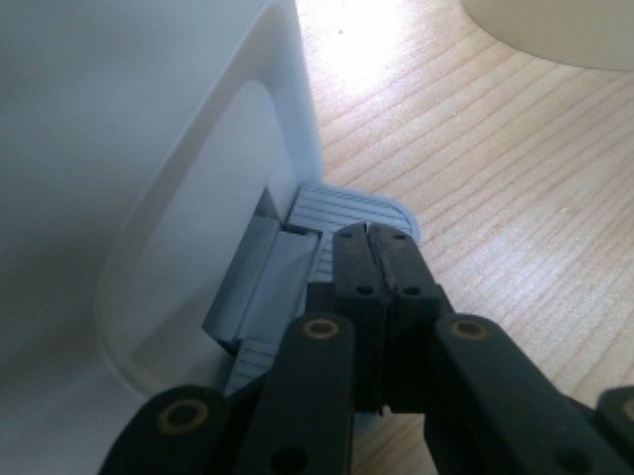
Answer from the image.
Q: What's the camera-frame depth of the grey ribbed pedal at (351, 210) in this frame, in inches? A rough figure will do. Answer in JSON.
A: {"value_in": 5}
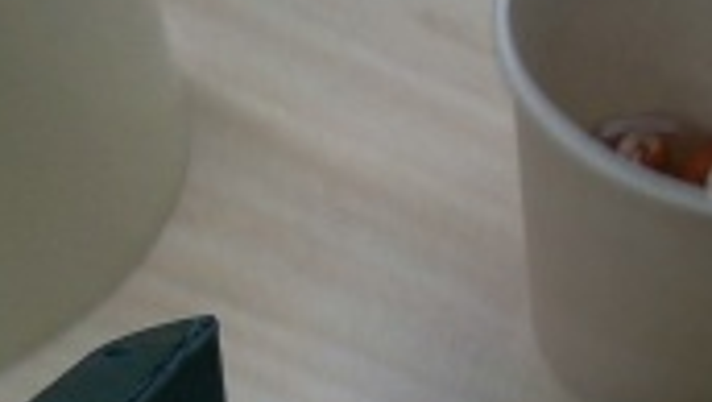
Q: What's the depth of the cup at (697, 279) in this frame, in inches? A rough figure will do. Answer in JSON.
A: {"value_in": 5}
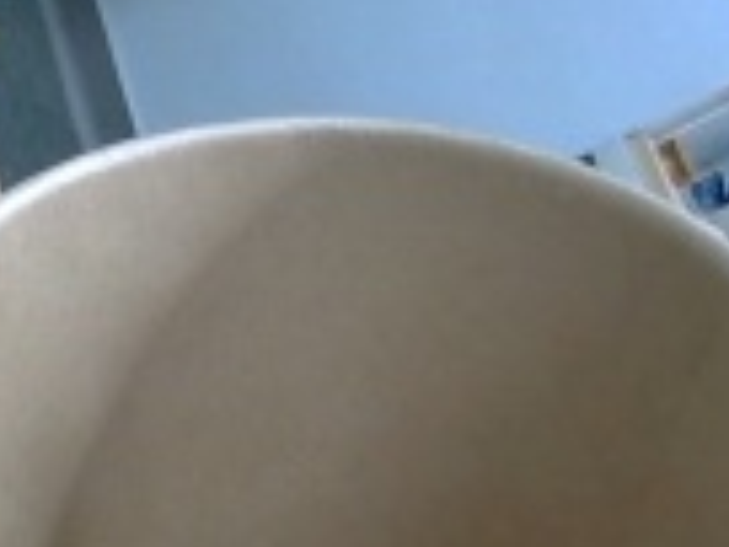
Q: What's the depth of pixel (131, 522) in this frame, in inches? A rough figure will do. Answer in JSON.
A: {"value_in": 5}
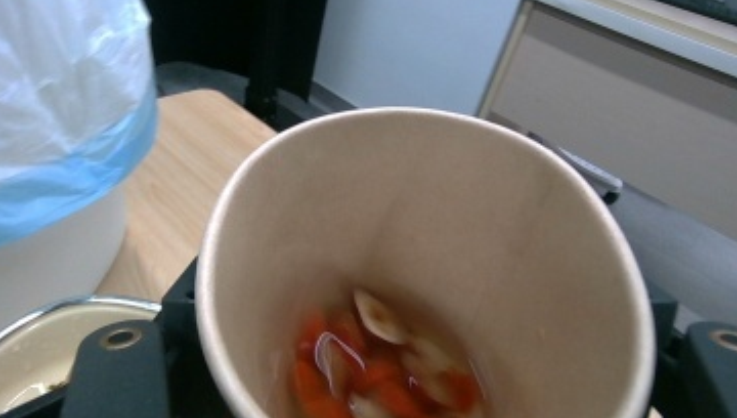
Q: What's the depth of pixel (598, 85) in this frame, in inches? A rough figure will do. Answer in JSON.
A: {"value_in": 50}
